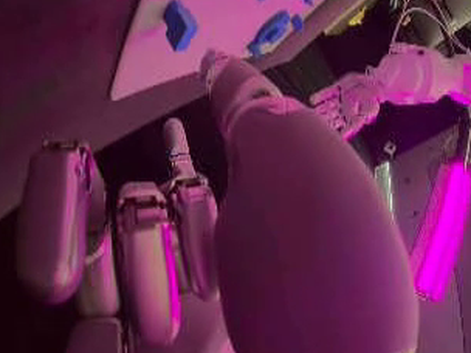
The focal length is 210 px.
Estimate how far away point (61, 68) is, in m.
0.109
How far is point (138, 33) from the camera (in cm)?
13.5
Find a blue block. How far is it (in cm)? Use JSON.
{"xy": [182, 27], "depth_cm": 12.9}
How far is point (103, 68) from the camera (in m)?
0.145
